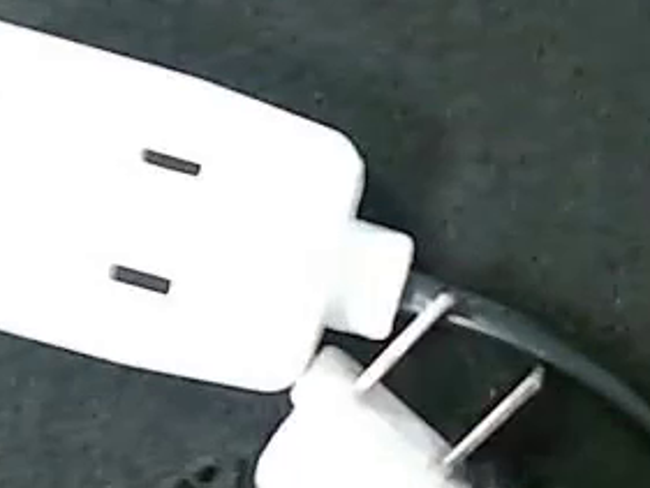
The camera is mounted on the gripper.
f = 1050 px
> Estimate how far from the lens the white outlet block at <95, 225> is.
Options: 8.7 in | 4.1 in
4.1 in
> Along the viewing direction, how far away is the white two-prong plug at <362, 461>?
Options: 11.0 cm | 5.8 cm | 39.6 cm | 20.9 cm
11.0 cm
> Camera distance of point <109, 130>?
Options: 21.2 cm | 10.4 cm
10.4 cm
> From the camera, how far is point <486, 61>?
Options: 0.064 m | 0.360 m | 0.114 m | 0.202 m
0.114 m
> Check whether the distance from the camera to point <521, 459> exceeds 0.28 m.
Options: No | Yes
No
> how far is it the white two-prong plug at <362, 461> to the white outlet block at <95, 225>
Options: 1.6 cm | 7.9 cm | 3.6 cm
3.6 cm
